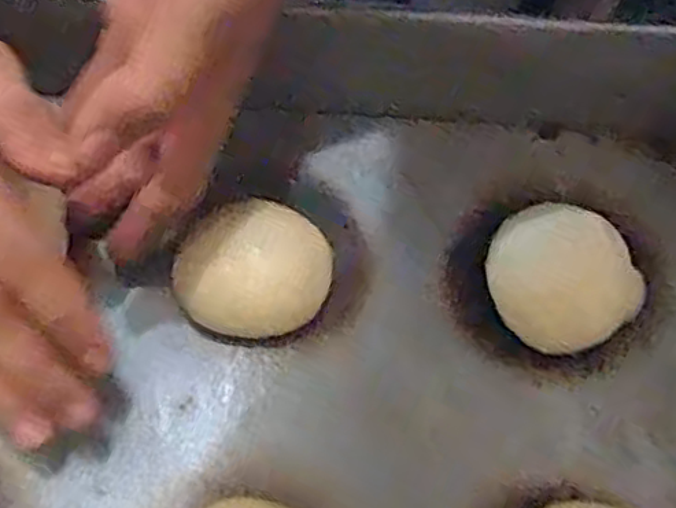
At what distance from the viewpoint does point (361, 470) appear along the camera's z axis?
327 mm

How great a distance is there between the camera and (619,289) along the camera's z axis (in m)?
0.333

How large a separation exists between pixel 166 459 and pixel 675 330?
212 millimetres

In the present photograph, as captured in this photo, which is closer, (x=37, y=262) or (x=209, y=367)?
(x=37, y=262)

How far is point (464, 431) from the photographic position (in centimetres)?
33.3

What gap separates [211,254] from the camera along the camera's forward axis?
0.316 metres

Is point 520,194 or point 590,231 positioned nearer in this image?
point 590,231

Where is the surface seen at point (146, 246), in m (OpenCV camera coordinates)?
(-0.078, -0.003, 0.327)

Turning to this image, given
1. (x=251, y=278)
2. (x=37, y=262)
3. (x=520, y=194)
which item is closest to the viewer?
(x=37, y=262)

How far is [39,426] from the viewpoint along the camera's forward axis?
281 mm

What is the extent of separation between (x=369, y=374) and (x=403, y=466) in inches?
1.57

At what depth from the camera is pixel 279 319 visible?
326mm

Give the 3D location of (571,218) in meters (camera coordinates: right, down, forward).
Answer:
(0.093, -0.014, 0.337)

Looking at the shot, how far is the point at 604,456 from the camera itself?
322mm

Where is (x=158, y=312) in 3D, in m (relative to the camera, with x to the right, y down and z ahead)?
(-0.074, 0.024, 0.334)

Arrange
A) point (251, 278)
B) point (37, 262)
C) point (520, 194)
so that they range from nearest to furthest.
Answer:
point (37, 262), point (251, 278), point (520, 194)

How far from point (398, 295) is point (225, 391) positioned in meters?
0.085

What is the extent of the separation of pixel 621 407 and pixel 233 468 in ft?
0.506

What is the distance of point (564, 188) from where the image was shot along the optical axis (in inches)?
14.71

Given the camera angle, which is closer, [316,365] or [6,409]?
[6,409]

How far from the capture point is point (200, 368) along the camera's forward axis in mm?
329

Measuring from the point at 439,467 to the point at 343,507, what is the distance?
41 mm
